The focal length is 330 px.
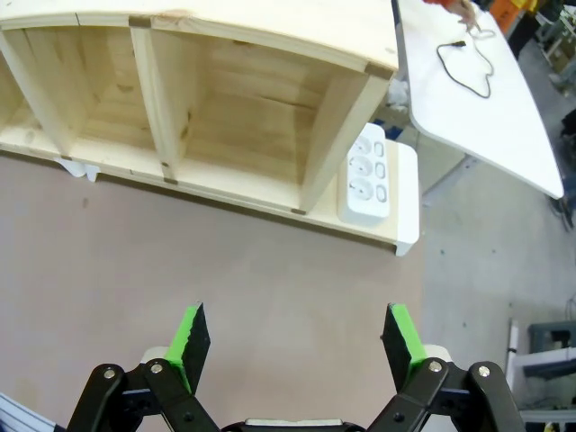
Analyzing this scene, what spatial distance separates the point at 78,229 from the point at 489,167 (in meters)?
2.388

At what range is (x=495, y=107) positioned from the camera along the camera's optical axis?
2.743 ft

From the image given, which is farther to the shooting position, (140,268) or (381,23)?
(140,268)

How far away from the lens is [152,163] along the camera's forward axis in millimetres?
445

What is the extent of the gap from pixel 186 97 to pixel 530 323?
220.1 centimetres

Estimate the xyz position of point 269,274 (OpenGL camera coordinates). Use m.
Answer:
(-0.029, -0.078, -0.489)

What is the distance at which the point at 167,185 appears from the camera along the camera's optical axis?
46.5 cm

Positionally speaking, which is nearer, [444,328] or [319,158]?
[319,158]

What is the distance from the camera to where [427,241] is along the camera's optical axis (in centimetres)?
164.5

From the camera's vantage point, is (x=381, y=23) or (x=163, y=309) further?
(x=163, y=309)

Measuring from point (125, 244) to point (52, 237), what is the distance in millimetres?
136

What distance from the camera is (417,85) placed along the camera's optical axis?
0.761m

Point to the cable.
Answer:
(457, 44)

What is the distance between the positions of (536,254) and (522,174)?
1580 mm

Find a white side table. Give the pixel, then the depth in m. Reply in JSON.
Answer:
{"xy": [504, 126], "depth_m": 0.808}

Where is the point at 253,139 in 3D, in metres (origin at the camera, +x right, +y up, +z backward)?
(-0.054, 0.131, -0.494)

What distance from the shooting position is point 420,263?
549 mm

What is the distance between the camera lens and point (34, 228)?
0.431m

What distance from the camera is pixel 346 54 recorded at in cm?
21.7
